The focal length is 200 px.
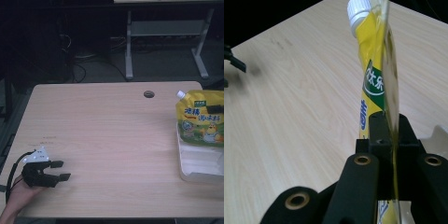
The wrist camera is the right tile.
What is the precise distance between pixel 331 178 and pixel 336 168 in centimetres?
1.7

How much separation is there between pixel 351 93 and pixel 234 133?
0.821 ft

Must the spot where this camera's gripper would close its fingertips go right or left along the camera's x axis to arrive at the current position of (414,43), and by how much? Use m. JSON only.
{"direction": "right", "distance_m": 0.150}

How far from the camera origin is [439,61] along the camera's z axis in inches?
15.05

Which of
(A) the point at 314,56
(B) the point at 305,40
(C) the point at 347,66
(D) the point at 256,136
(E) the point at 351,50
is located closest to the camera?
(D) the point at 256,136

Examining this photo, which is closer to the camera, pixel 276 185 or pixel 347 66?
pixel 276 185

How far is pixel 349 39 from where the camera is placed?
52.0cm

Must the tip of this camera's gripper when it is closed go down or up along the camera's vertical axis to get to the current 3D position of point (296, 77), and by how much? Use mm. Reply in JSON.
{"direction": "up", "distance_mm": 86}

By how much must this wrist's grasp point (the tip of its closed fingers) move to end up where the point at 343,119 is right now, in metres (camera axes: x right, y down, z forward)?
(-0.011, 0.006, 0.264)

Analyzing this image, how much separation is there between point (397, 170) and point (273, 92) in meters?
0.45

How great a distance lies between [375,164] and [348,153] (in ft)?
0.88

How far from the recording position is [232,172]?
15.16 inches

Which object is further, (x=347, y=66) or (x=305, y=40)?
(x=305, y=40)

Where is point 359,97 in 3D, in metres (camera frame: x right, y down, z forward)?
(0.047, -0.028, 0.393)

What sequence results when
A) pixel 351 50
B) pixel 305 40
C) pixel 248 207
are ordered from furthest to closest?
pixel 305 40
pixel 351 50
pixel 248 207

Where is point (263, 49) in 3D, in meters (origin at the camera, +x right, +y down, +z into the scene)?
(-0.206, -0.180, 0.622)

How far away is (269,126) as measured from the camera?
424 mm

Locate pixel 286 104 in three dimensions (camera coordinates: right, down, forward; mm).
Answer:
(-103, -15, 447)

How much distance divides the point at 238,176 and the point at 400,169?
366mm

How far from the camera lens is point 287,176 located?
34.1cm

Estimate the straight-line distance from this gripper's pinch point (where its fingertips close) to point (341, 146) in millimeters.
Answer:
238

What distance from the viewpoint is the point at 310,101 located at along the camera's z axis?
16.90 inches

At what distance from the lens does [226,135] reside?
1.466 feet

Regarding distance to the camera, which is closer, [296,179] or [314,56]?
[296,179]

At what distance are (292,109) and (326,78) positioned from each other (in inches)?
3.88

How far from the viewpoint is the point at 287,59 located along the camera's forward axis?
0.55 m

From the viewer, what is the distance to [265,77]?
0.53m
